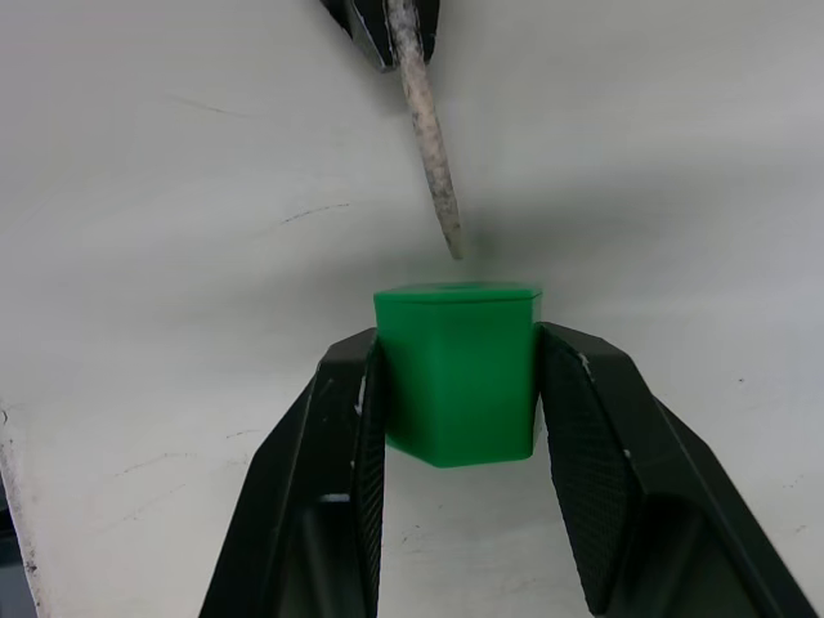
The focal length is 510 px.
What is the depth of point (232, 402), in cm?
10.7
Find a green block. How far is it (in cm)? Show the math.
Position in the image: (456, 341)
Endpoints: (391, 378), (534, 371)
Apparent size = sqrt((534 - 391)**2 + (378 - 371)**2) = 143 px
Actual size ~ 2.5 cm
Distance = focal length * actual size / apparent size = 510 * 2.5 / 143 = 8.9 cm
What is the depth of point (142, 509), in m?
0.108
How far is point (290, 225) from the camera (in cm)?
10.6
